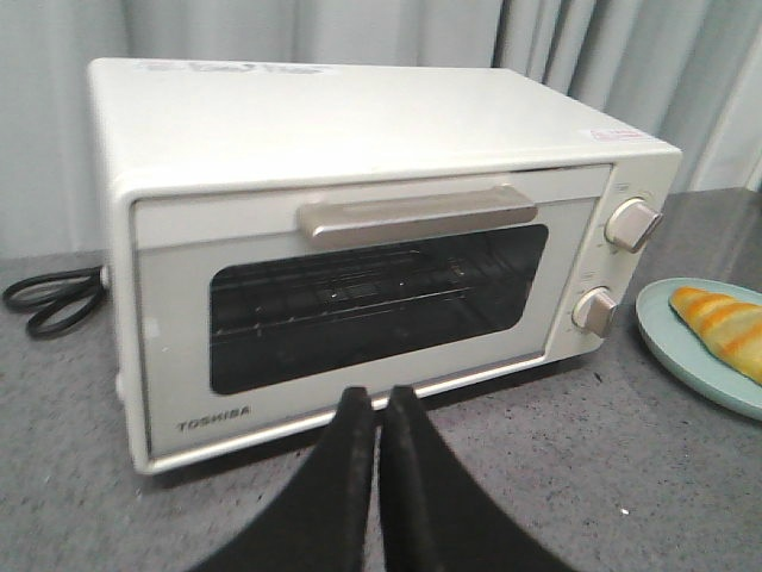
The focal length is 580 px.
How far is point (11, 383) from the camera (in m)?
0.411
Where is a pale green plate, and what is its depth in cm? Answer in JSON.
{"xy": [675, 346], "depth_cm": 54.5}
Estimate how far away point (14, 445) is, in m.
0.369
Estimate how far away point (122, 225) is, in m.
0.260
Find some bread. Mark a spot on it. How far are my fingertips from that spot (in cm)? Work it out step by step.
Where the fingertips would meet: pixel (379, 429), depth ≈ 11.6 cm
Bread: pixel (726, 322), depth ≈ 53.4 cm
Ahead = object depth - fingertip depth = 53.4 - 11.6 = 41.8 cm
Right of the fingertips ≈ 31.1 cm
Down from the fingertips ≈ 2.1 cm
Total distance = √(ahead² + right² + down²) = √(41.8² + 31.1² + 2.1²) = 52.1 cm
